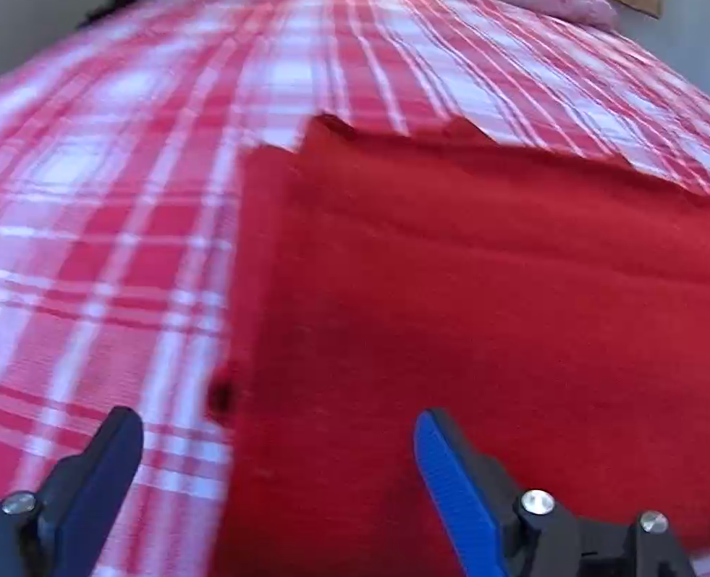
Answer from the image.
the spot at pixel (x=376, y=19) compared to the spot at pixel (x=282, y=211), nearer: spot at pixel (x=282, y=211)
depth at the spot at pixel (x=405, y=330) (m): 0.162
closest between the spot at pixel (x=336, y=203) and the spot at pixel (x=251, y=552): spot at pixel (x=251, y=552)
estimated depth of the spot at pixel (x=564, y=207) (m): 0.252
the spot at pixel (x=251, y=552) ↔ the spot at pixel (x=564, y=207) distance (m): 0.249
the spot at pixel (x=299, y=64) z-depth (m): 0.405
the spot at pixel (x=405, y=330) distance from the spot at pixel (x=282, y=211) (m): 0.077
